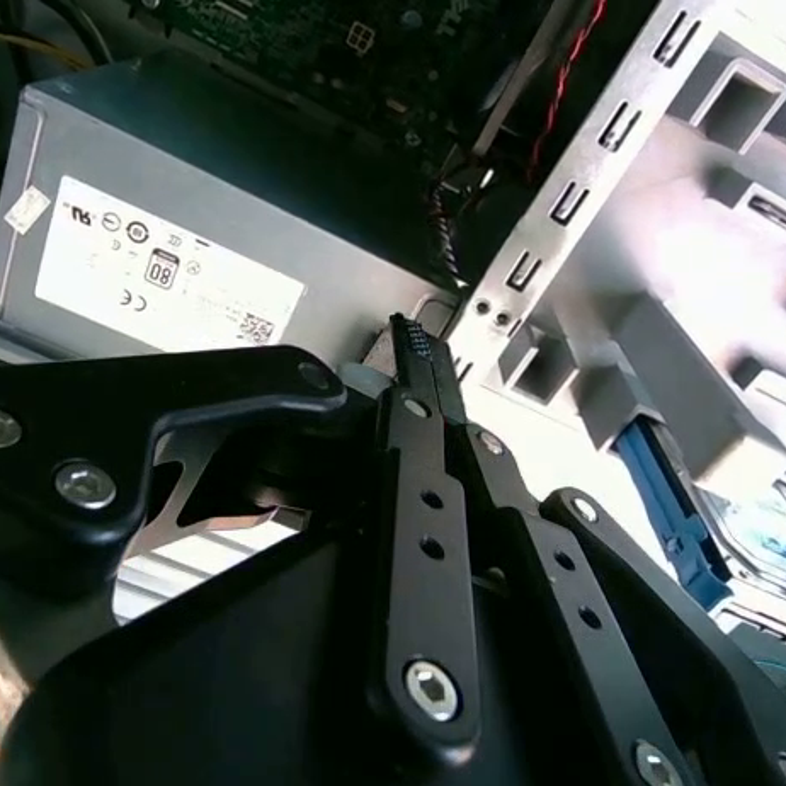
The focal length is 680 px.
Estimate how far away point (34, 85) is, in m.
0.19
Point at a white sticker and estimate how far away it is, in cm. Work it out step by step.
Location: (121, 267)
Edge pixels: (48, 234), (278, 339)
Size in the image = sqrt((278 - 48)^2 + (339 - 234)^2) = 253 px
Real size: about 7.7 cm
Depth = focal length * real size / size in the image = 680 * 7.7 / 253 = 20.7 cm
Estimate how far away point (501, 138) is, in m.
0.18
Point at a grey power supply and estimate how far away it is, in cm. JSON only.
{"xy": [179, 216], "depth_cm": 20.0}
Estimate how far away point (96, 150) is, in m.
0.19
